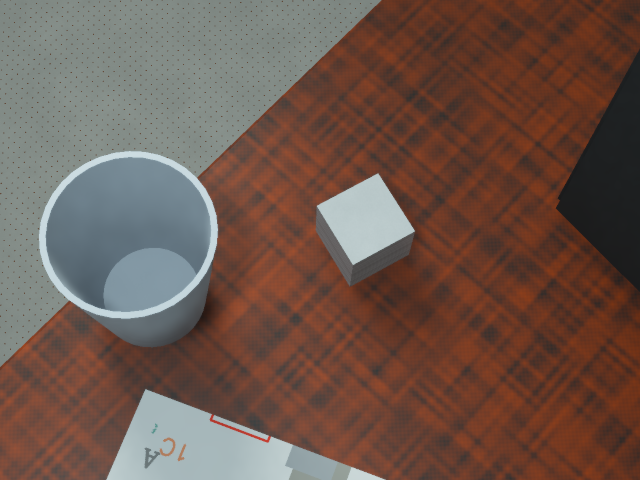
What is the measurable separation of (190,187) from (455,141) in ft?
0.583

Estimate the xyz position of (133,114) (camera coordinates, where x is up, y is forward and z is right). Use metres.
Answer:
(0.173, 1.665, -0.258)

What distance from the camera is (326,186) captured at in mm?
663

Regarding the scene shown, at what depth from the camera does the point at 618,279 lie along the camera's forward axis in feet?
2.126

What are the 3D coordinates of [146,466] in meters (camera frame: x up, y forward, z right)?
(-0.110, 0.585, -0.084)

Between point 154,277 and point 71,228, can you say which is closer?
point 71,228

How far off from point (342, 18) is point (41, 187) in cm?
48.6

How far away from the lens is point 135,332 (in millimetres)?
578

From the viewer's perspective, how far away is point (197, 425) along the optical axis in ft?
1.943

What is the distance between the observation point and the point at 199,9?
5.652 ft

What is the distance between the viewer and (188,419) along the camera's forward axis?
1.946 ft

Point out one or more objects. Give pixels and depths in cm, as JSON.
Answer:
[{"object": "block", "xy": [364, 229], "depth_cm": 61.6}]

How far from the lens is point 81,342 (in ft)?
2.070

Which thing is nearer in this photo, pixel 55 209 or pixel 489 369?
pixel 55 209

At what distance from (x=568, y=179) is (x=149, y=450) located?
258 mm

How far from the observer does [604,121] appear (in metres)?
0.557

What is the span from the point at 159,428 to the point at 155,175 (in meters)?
0.124
